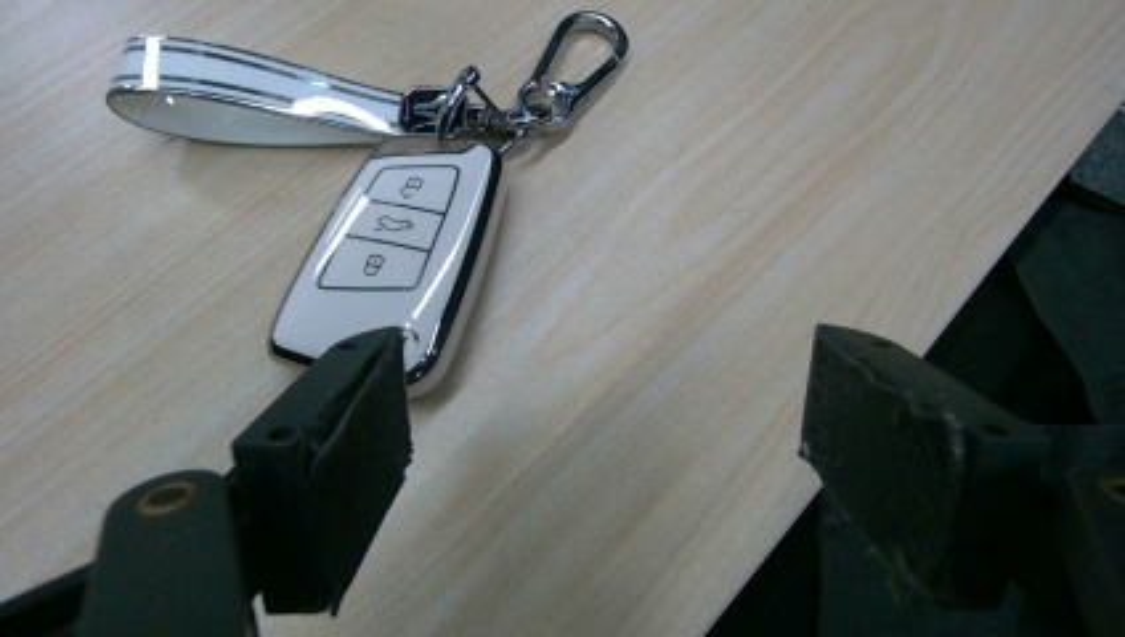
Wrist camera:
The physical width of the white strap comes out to 2.1 centimetres.
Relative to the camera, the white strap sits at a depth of 13.8 centimetres.
